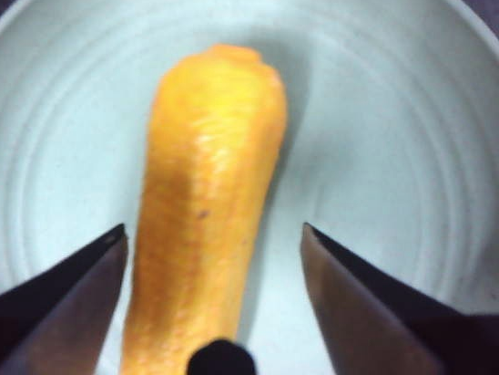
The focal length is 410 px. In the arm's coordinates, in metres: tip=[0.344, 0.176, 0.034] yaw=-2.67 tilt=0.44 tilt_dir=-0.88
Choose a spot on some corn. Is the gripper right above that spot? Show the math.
Corn: at (208, 211)
Spot straight below the gripper: (214, 234)
Offset right in the image: about 0.000 m
Offset up in the image: about 0.009 m
Image right, in the arm's axes = (cos(yaw), sin(yaw)) = (cos(-2.67), sin(-2.67)) = (-0.891, -0.454)
Image up, in the arm's axes = (-sin(yaw), cos(yaw)) = (0.454, -0.891)
Move = offset right * image right + offset up * image up = 0.000 * (-0.891, -0.454) + 0.009 * (0.454, -0.891) = (0.004, -0.008) m
New position = tip + move = (0.344, 0.176) + (0.004, -0.008) = (0.348, 0.168) m
Length of the move = sqrt(0.004^2 + (-0.008)^2) = 0.009 m
Lined up (within 0.02 m)? 0.009 < 0.02, so yes
